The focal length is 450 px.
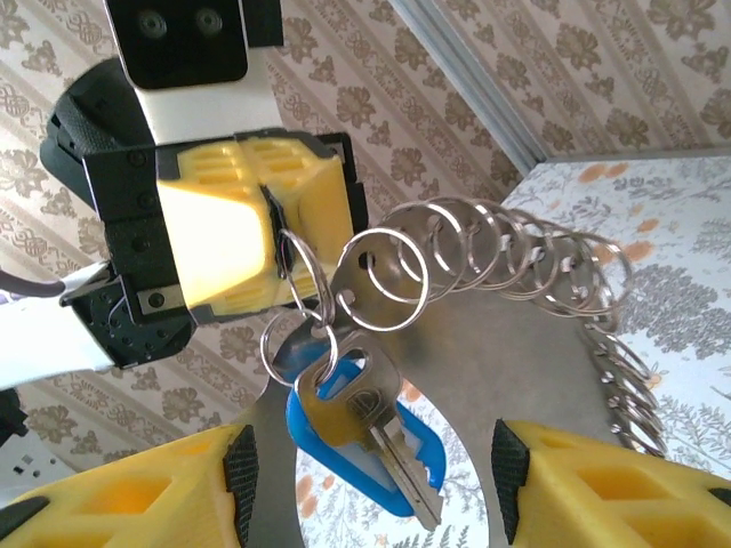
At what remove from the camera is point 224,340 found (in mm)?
753

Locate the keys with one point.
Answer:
(366, 429)

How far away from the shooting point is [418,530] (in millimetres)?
432

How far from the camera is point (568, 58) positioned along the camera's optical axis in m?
0.60

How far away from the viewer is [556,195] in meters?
0.67

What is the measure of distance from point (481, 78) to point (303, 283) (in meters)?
0.76

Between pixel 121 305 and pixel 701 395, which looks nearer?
pixel 121 305

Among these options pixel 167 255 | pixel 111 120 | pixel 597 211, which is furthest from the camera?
pixel 597 211

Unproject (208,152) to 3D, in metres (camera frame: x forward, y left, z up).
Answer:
(0.139, 0.050, 0.038)

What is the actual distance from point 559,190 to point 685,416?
16.55 inches

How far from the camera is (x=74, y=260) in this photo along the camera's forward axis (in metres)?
0.67

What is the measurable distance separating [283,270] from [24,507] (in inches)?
2.43

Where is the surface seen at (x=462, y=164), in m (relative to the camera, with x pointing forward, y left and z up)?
(0.812, -0.170, 0.198)

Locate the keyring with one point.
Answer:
(503, 257)

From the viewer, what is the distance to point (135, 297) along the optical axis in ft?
0.56

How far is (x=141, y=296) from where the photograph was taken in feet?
0.56

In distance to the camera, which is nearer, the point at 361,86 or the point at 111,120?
the point at 111,120

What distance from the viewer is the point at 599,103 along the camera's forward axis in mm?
619
